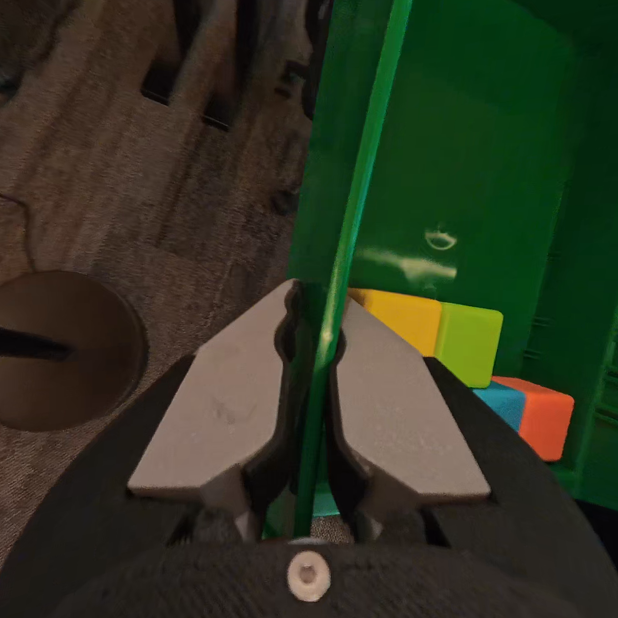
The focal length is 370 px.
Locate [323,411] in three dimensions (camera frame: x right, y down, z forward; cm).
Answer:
(0.4, 2.9, 10.4)

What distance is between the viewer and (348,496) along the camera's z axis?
75 millimetres

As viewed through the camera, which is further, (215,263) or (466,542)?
(215,263)

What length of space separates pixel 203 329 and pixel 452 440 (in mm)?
985

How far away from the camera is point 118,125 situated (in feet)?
3.411

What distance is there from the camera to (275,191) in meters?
1.114

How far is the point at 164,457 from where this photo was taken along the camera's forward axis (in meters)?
0.069

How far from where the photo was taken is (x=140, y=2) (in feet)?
3.642

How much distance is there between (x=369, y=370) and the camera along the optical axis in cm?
9.0

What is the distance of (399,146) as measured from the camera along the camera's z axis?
0.199 meters

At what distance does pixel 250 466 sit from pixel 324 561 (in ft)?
0.073

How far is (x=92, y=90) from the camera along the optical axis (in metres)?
1.039

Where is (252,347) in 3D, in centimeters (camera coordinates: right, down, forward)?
(-1.5, 1.0, 9.8)

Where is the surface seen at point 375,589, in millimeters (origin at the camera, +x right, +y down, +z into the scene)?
(9, 37, 47)

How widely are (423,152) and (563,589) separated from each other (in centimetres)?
20.1

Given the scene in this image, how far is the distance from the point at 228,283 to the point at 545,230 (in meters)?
0.885

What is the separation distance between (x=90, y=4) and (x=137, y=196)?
1.893ft

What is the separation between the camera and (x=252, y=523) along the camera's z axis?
76 mm
